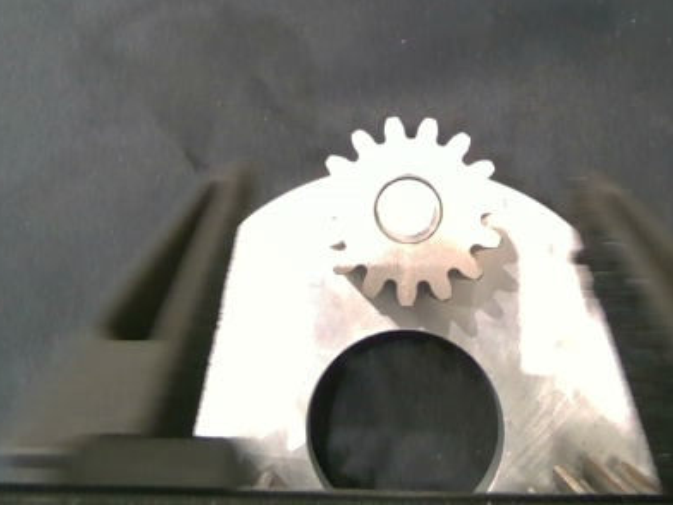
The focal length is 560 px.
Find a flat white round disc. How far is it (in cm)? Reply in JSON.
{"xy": [273, 299], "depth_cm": 14.2}
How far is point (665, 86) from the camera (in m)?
0.160
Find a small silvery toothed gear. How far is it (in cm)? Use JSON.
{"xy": [412, 231], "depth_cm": 13.5}
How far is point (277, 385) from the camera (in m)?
0.139
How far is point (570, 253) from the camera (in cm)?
14.3
